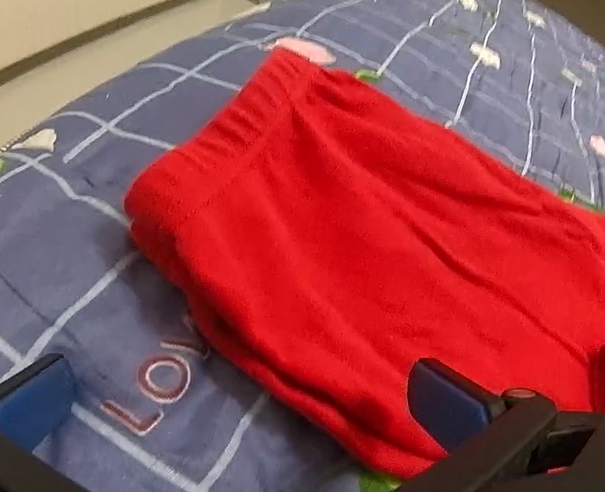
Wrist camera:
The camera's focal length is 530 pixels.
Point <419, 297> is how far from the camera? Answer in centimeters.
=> 20.0 centimetres
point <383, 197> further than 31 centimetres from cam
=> No
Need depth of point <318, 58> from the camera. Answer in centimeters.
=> 34.0 centimetres
